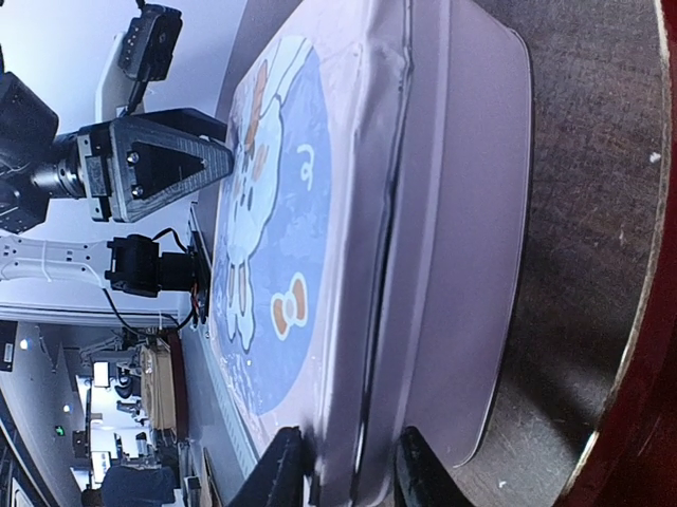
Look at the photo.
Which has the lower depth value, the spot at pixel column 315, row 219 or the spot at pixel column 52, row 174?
spot at pixel column 315, row 219

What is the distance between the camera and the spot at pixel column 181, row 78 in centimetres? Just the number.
56.4

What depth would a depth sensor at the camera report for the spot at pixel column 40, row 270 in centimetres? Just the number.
38.5

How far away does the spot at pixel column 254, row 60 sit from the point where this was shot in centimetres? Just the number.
40.5

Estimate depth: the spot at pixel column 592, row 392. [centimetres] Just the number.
8.2

